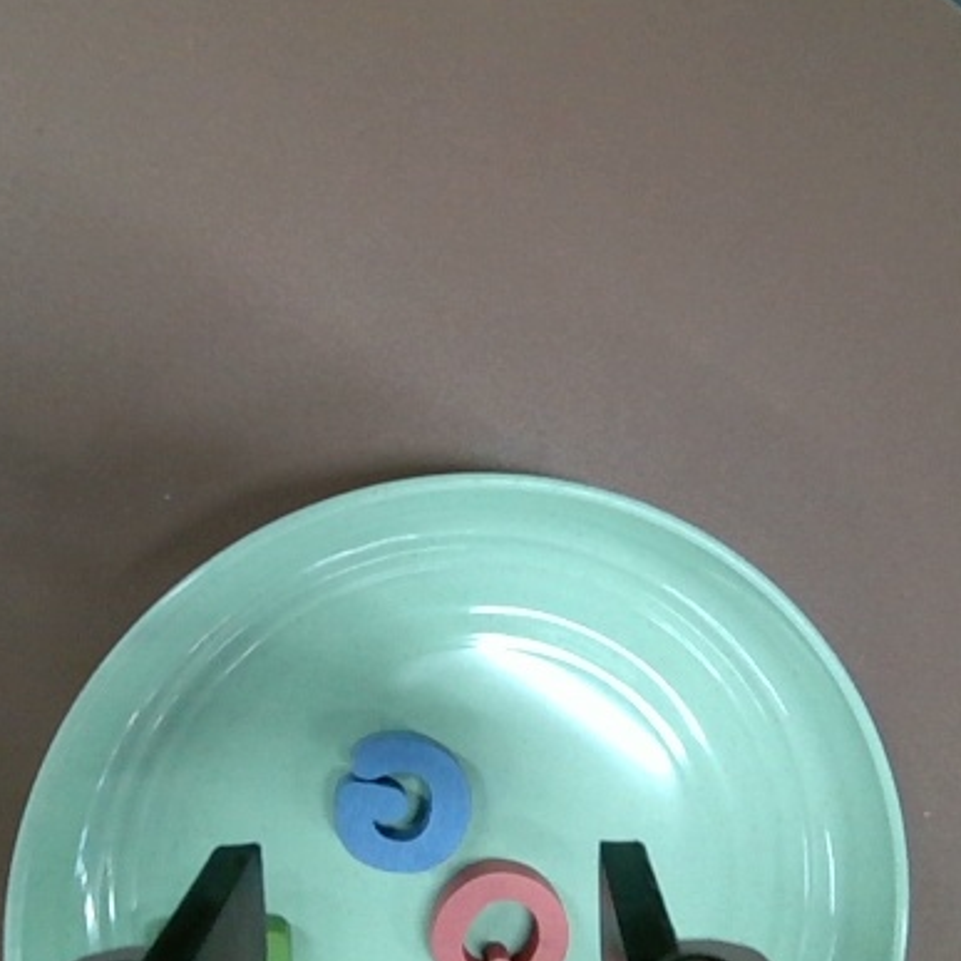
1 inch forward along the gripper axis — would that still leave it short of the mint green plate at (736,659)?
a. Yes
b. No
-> a.
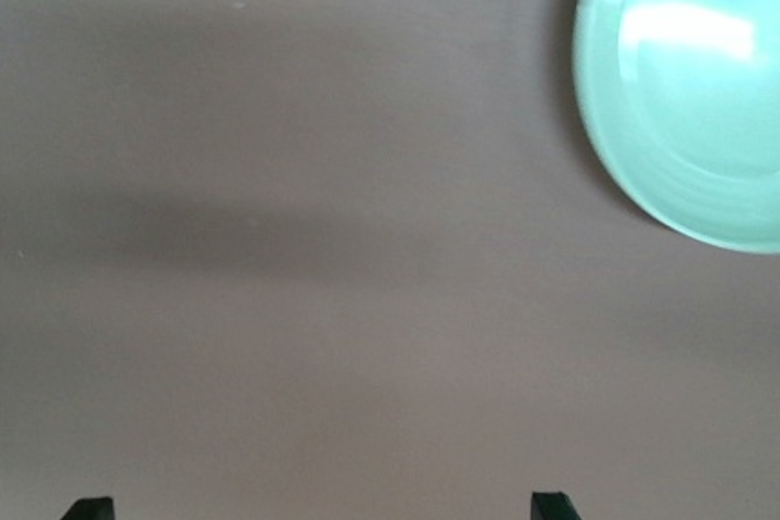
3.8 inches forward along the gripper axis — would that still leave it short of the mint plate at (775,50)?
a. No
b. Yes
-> b.
